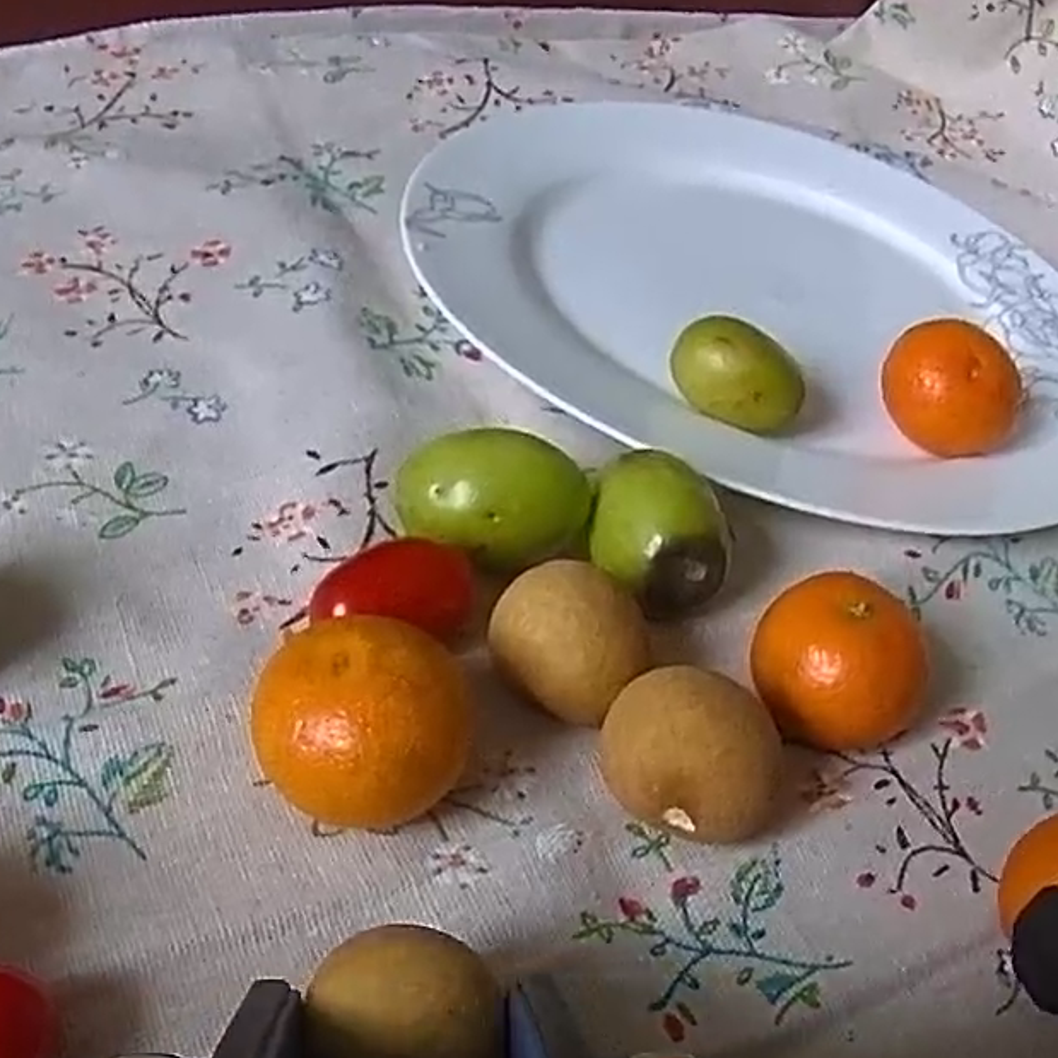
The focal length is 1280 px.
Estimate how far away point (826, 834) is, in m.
0.210
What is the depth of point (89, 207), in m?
0.328
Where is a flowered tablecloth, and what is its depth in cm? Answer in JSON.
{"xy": [105, 325], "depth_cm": 29.3}
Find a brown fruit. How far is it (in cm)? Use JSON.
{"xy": [404, 1036], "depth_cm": 14.1}
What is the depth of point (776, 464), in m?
0.261
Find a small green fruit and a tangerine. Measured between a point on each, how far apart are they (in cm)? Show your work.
Small green fruit: pixel (737, 373), depth ≈ 26.5 cm
Tangerine: pixel (949, 387), depth ≈ 26.7 cm
Offset across the image ≈ 5.2 cm
Depth offset = 26.7 - 26.5 = 0.2 cm
Distance = sqrt(offset across the image^2 + depth offset^2) = sqrt(5.2^2 + 0.2^2) = 5.2 cm
